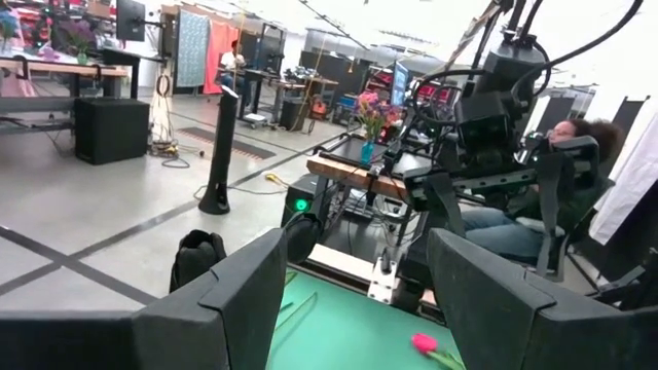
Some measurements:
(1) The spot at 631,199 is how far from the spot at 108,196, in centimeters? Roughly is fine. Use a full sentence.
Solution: Measured in 3D, the distance from the spot at 108,196 to the spot at 631,199 is 441 cm.
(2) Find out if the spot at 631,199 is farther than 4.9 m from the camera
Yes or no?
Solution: No
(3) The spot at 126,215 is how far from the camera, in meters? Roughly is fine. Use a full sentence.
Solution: The spot at 126,215 sits 2.44 m from the camera.
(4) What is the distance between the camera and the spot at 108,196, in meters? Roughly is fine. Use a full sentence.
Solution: Seen from the camera, the spot at 108,196 lies at a depth of 2.62 m.
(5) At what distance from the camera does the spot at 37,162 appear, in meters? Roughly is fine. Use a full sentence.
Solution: The spot at 37,162 appears at a camera distance of 2.86 m.
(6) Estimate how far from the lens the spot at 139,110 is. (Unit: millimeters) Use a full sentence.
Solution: The distance from the camera to the spot at 139,110 is 3253 mm.
